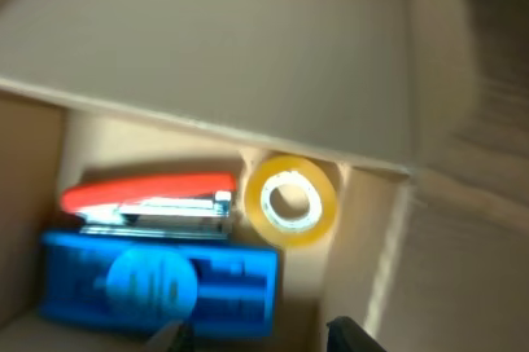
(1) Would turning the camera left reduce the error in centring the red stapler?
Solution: Yes.
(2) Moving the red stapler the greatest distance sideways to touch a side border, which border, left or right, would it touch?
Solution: Right.
